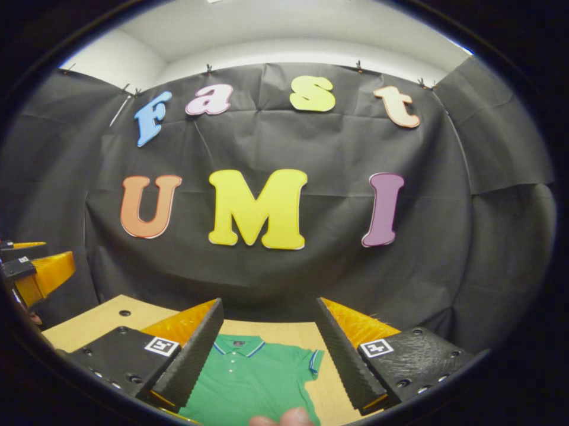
Guess how far the spot at (147,171) is from the lens.
25.6 inches

I'm wondering how far the spot at (134,140) is from the spot at (132,307).
34.7 inches

What's the depth to the spot at (130,290)?
24.1 inches

Is the spot at (251,252) less than 60 inches from the camera? Reply YES or NO.
YES

Range to the spot at (321,218)?
25.1 inches

